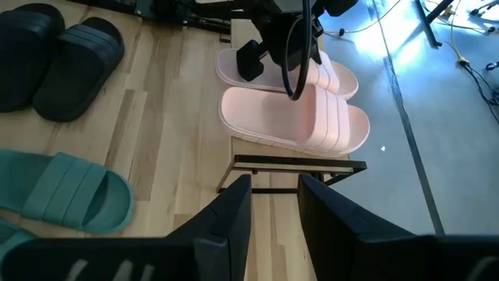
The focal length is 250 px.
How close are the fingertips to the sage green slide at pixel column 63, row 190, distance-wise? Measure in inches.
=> 15.4in
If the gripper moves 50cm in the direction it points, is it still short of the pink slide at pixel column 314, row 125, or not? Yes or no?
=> no
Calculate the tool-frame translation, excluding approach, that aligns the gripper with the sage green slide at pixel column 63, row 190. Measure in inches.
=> 11.4in left; 5.5in down
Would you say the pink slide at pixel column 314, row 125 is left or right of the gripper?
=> right
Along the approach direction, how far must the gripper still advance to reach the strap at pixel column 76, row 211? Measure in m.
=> 0.210m
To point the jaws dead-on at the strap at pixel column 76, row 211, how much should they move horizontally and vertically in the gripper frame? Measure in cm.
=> 27.1cm left; 16.8cm down
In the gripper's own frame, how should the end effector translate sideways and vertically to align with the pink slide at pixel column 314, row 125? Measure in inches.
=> 2.8in right; 1.9in down
